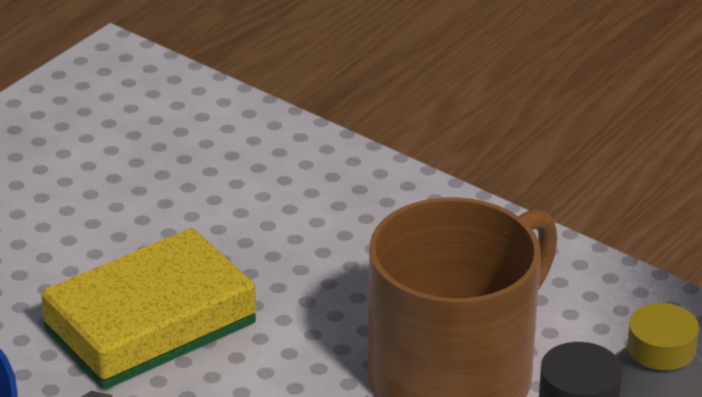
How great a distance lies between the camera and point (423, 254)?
4.091ft

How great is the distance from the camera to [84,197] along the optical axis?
4.483 feet

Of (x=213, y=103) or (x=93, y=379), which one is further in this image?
(x=213, y=103)

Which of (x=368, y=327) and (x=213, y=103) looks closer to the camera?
(x=368, y=327)

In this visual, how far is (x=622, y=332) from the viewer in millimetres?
1274

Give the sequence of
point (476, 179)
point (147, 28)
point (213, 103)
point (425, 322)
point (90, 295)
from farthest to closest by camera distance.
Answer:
point (147, 28), point (476, 179), point (213, 103), point (90, 295), point (425, 322)

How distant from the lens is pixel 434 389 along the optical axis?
1199 mm

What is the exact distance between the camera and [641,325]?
105.6cm

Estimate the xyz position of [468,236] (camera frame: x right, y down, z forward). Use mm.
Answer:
(60, 20, 1242)

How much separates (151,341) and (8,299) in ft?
0.328

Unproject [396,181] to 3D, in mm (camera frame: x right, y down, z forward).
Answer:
(26, -10, 1380)

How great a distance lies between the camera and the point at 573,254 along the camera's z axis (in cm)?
132.7

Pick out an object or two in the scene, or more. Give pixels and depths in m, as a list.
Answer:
- mug (460, 329): 1.175 m

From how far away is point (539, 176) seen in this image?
2845mm

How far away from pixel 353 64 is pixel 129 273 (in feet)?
5.843

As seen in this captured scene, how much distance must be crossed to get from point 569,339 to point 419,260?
0.300ft

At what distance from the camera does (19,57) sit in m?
3.041

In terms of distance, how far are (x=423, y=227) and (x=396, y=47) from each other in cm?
183.9
